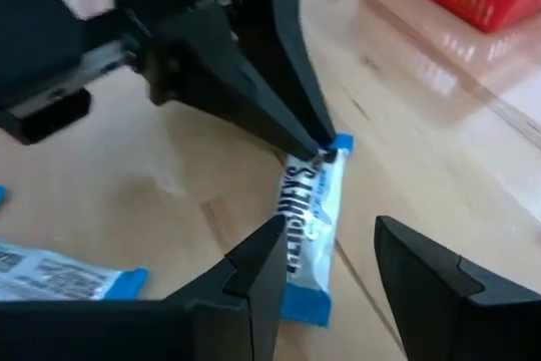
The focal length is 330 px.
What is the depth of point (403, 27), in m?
0.229
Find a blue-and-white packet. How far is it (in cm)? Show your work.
Location: (312, 179)
Endpoints: (295, 320), (317, 156)
Size in the image = sqrt((317 - 295)^2 + (320 - 156)^2) = 165 px
Real size: about 7.1 cm
Distance from the camera = focal length * real size / size in the image = 330 * 7.1 / 165 = 14.2 cm
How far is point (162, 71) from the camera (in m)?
0.131
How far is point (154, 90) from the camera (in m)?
0.144
